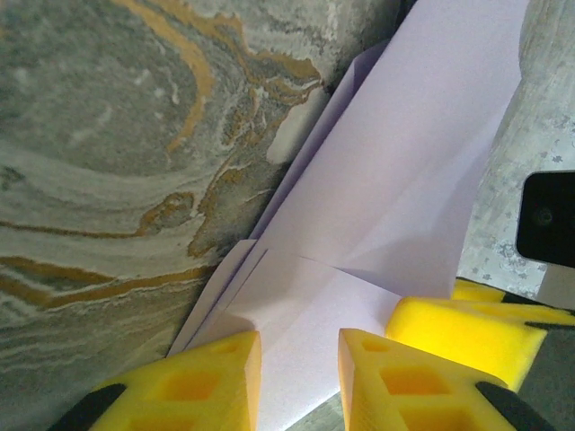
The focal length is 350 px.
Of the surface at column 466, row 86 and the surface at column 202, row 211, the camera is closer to the surface at column 202, row 211.
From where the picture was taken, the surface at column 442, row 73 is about 11 cm away.
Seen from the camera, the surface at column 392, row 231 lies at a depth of 12 cm.
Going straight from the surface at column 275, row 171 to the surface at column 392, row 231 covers 6 cm.
